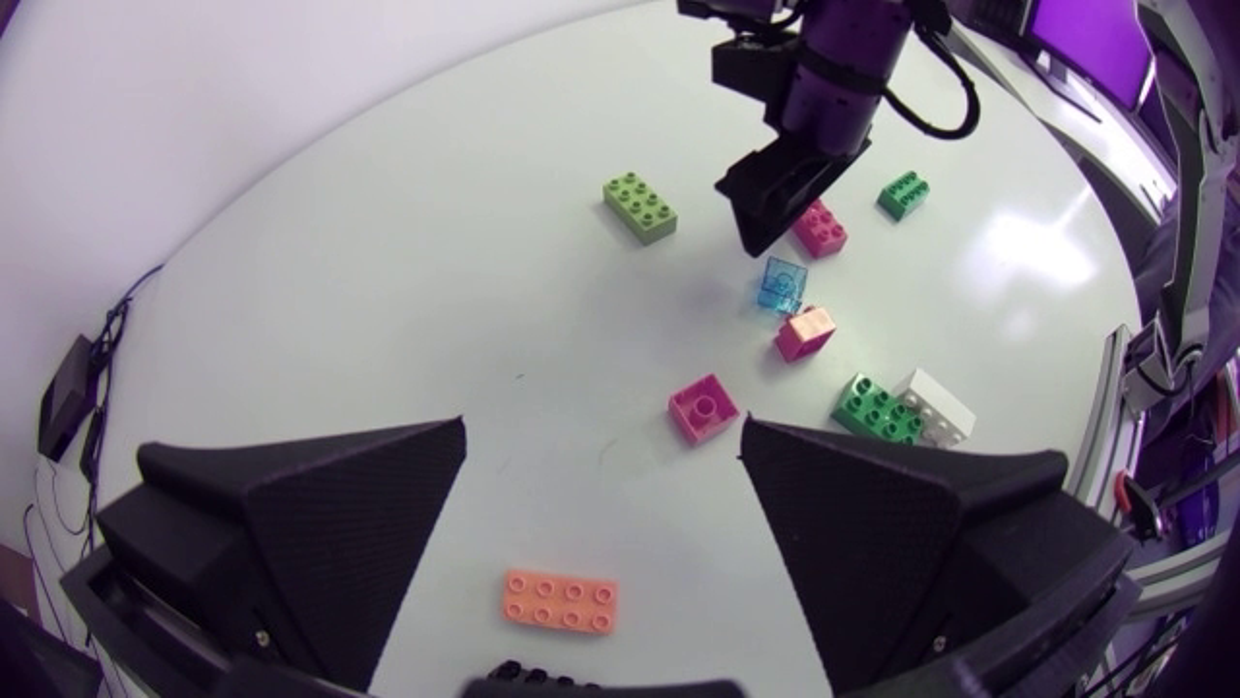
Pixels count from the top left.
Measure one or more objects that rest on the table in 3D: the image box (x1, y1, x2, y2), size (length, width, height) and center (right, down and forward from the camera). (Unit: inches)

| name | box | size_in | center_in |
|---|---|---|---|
| pink toy brick | [775, 306, 837, 363] | [1.4, 0.9, 1.2] | [4.9, -0.2, 11.1] |
| pink toy brick | [668, 374, 738, 446] | [1.4, 1.3, 0.9] | [2.0, 1.6, 10.5] |
| green toy brick | [603, 173, 678, 244] | [2.6, 1.4, 0.9] | [0.6, -4.4, 13.5] |

